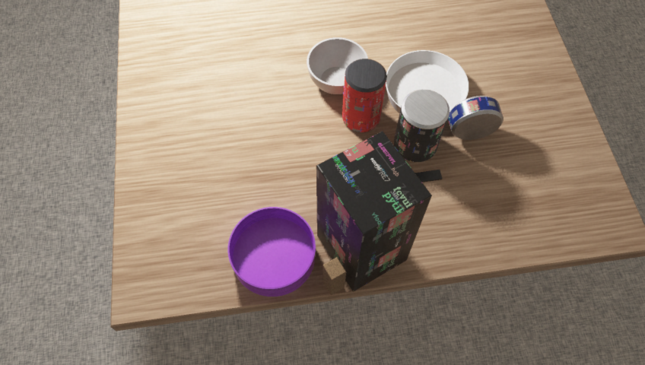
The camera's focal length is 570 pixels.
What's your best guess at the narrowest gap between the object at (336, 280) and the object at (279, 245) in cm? 2.0
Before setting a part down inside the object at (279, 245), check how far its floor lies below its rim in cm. 3.4
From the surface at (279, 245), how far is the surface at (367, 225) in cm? 25.4
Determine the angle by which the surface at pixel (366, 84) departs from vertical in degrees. 90
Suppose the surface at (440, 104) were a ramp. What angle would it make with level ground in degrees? 0
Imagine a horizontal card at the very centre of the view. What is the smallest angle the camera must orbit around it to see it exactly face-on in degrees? 28
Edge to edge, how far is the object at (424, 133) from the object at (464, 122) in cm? 1.8
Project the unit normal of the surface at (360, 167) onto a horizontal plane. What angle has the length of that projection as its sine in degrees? 0
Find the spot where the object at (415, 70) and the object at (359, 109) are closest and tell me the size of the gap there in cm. 2.1
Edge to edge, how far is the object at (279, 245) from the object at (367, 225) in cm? 1.0
